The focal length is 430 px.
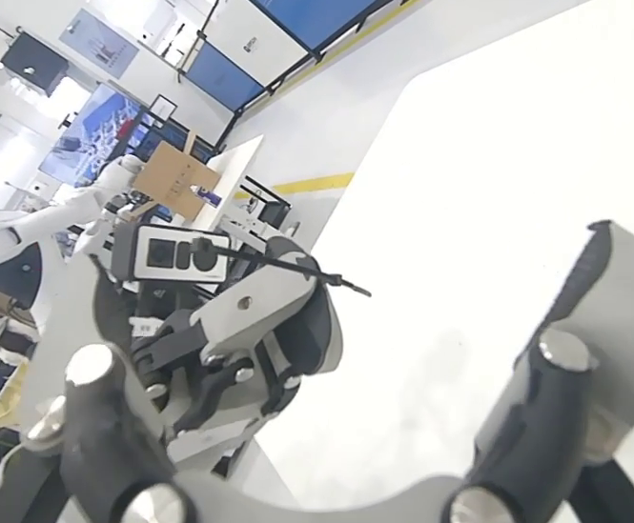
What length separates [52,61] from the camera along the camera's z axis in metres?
4.249

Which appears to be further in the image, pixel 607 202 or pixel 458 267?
pixel 458 267

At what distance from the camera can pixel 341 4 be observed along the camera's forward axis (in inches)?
138.49

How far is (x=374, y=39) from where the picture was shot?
3.286 m

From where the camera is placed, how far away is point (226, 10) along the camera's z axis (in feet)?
13.968

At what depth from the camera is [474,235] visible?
15.62 inches

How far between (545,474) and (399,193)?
19.73 inches

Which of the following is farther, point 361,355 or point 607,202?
point 361,355

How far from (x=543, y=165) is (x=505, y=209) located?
0.052m

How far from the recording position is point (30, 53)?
13.637 ft

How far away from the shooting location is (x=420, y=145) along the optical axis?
22.24 inches

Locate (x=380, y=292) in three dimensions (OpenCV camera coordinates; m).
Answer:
(0.075, 0.032, 0.478)

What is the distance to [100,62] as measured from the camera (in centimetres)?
436.4

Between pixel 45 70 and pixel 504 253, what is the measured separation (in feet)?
16.879

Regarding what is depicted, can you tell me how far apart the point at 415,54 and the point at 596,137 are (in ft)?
8.552

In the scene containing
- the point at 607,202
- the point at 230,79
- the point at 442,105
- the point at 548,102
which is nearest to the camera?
the point at 607,202

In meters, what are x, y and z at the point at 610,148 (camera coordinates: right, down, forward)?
(0.239, -0.092, 0.313)

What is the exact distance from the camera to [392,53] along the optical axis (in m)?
2.862

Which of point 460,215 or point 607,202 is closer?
point 607,202

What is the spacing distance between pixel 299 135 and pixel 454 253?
11.323 feet

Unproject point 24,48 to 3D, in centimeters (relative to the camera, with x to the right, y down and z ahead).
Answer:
(-274.0, -205.1, 412.3)

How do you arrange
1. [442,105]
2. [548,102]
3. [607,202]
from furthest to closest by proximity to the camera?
[442,105]
[548,102]
[607,202]

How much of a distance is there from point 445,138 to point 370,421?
13.72 inches
